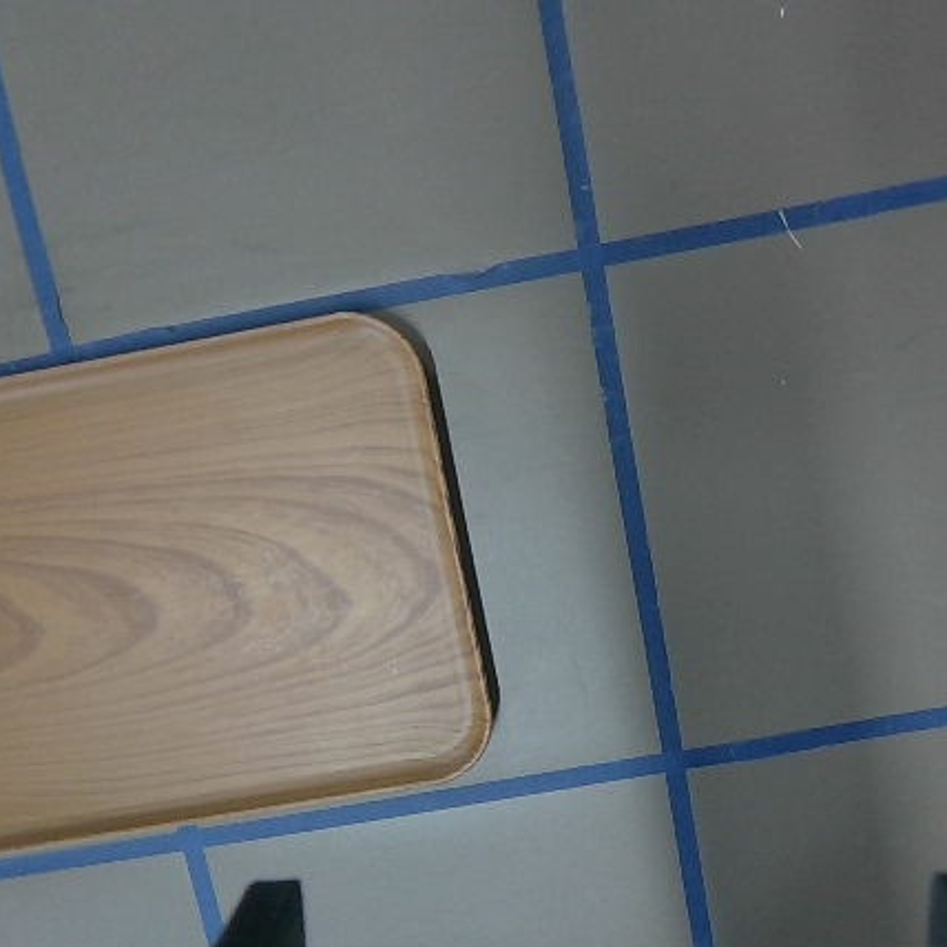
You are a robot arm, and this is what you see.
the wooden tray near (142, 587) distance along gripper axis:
32.4 cm.
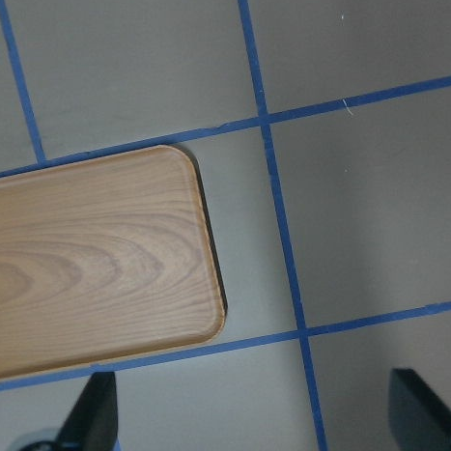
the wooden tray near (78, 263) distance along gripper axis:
33.7 cm.
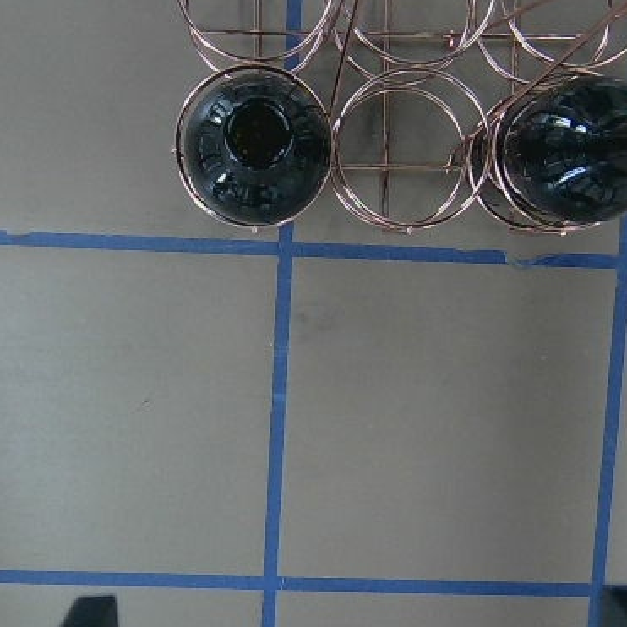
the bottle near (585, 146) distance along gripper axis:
20.6 cm.
